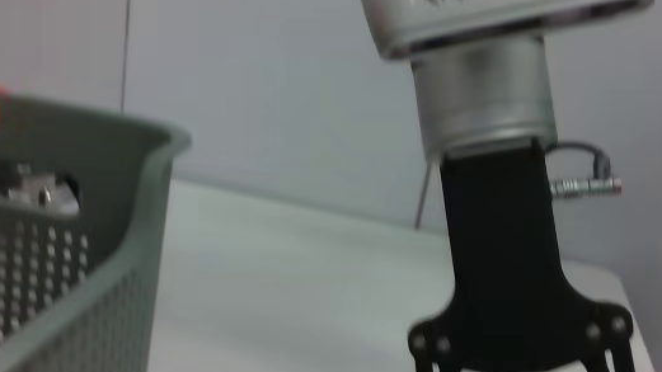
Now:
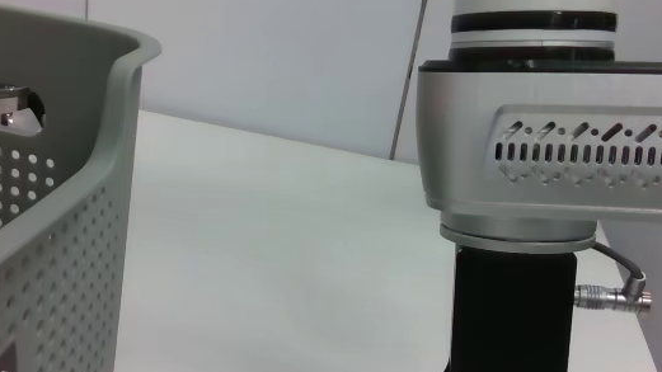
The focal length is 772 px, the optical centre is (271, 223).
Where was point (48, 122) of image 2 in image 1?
[84, 205]
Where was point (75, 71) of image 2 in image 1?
[110, 158]
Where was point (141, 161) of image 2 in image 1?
[171, 231]
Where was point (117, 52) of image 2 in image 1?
[149, 145]
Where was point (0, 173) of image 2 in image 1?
[37, 250]
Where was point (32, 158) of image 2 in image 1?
[67, 236]
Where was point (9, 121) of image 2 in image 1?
[47, 198]
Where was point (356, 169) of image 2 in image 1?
[380, 240]
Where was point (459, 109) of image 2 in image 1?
moved
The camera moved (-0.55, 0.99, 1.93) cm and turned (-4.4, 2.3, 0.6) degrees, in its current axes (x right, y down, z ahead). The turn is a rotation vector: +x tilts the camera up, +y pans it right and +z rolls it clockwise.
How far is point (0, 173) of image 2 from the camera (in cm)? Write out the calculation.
In image 1: (37, 250)
Lens distortion: small
With the camera's turn undone = (37, 250) rotated by (4.4, -2.3, -0.6) degrees = (3, 193)
Shift in y = 193 − 173 = 20 px
Pixels from centre = 193 − 223 = -30 px
Depth = (focal length × move down − pixels from centre × move ahead) / shift = (772 × 0.99 − (-30) × 1.93) / 20 = (764.28 − (-57.9)) / 20 = 822.18 / 20 = 41.1 cm
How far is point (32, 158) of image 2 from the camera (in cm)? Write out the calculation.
In image 1: (67, 236)
Lens distortion: small
With the camera's turn undone = (67, 236) rotated by (4.4, -2.3, -0.6) degrees = (33, 179)
Shift in y = 179 − 158 = 21 px
Pixels from centre = 179 − 223 = -44 px
Depth = (focal length × move down − pixels from centre × move ahead) / shift = (772 × 0.99 − (-44) × 1.93) / 21 = (764.28 − (-84.92)) / 21 = 849.2 / 21 = 40.4 cm
